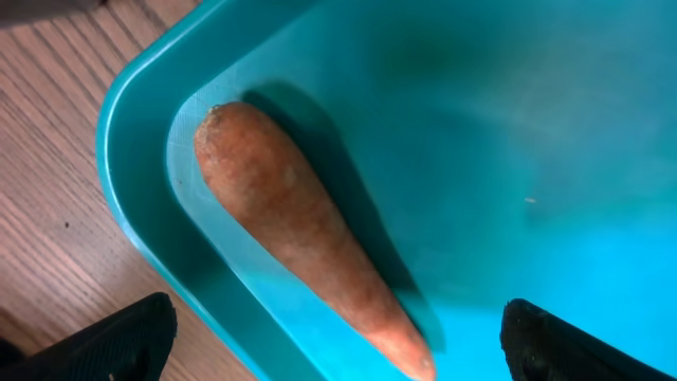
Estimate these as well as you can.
Prompt: If I'm looking through this camera, how far away is the spot at column 298, row 41? Answer in a sentence.
Response: Along the camera's viewing axis, the spot at column 298, row 41 is 10.1 cm out.

Prompt: What distance is there between the spot at column 86, row 32 and the spot at column 310, row 249? Answer in a sentence.
Response: A straight line from the spot at column 86, row 32 to the spot at column 310, row 249 would be 10.1 cm long.

Prompt: closer to camera: the spot at column 53, row 338 or the spot at column 310, row 249? Answer in a sentence.
Response: The spot at column 53, row 338 and the spot at column 310, row 249 differ in depth, and the closer of them is the spot at column 310, row 249.

Prompt: How far away from the viewer does the spot at column 462, row 119 sit? Answer in a sentence.
Response: The camera sees the spot at column 462, row 119 at a depth of 10.4 cm.

Prompt: Camera distance of the spot at column 370, row 211? Answer in a sentence.
Response: From the lens, the spot at column 370, row 211 is about 12.1 cm away.

Prompt: Is the spot at column 465, row 49 more distant from the camera than 20 cm? Write 1 for yes and 0 for no.
Response: 0

